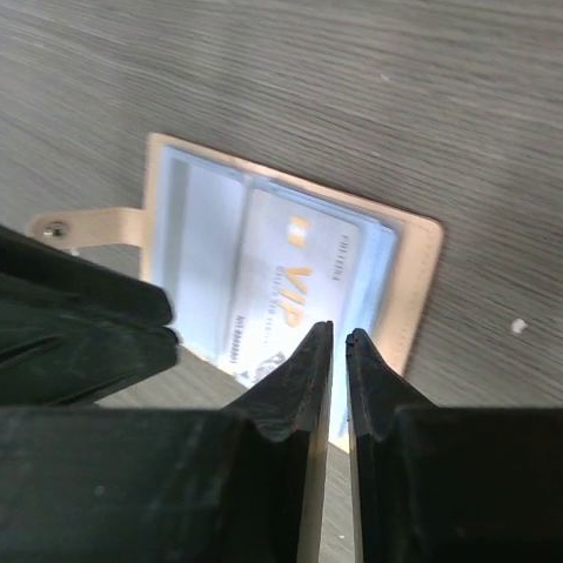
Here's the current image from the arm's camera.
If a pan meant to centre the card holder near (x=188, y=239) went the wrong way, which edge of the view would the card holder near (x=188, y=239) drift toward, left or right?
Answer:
left
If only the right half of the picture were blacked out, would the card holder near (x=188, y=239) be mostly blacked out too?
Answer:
no
